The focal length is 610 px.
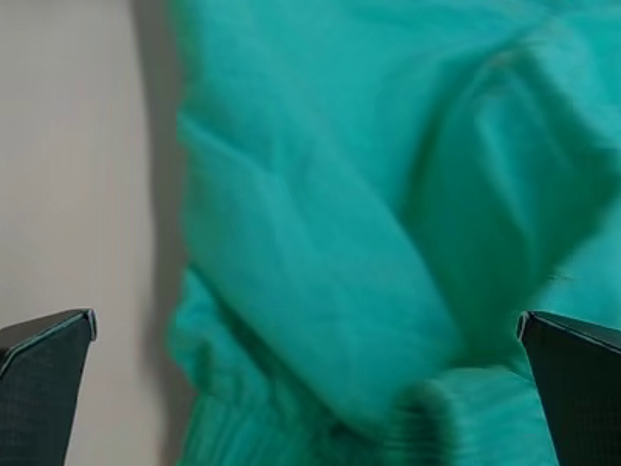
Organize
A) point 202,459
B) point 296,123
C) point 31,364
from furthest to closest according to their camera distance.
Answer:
point 296,123
point 202,459
point 31,364

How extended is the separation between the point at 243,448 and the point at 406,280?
0.067 meters

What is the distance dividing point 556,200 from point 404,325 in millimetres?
67

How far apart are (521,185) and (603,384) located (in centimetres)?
13.3

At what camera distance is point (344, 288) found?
0.169 meters

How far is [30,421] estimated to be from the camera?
0.240 ft

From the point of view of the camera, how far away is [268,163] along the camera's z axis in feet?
0.624

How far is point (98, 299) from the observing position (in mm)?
180

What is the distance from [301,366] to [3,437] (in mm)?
94

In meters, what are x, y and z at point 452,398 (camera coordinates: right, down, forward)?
(0.026, 0.030, 0.111)

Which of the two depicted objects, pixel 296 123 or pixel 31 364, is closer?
pixel 31 364

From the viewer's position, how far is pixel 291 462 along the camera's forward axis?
5.68 inches

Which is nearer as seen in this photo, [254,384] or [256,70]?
[254,384]

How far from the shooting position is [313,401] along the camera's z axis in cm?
15.2

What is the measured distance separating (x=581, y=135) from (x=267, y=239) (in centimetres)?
11.0

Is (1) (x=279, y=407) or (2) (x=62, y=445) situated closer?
(2) (x=62, y=445)

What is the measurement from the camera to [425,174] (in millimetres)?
224

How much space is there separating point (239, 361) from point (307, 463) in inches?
1.25

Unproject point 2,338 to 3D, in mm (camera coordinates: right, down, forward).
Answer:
(-40, 14, 76)

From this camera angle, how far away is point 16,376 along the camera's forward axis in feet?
0.229

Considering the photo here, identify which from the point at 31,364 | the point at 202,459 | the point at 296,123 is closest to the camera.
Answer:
the point at 31,364

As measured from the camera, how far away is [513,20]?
31.2 cm

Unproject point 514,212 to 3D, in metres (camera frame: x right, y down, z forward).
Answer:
(0.065, -0.006, 0.196)
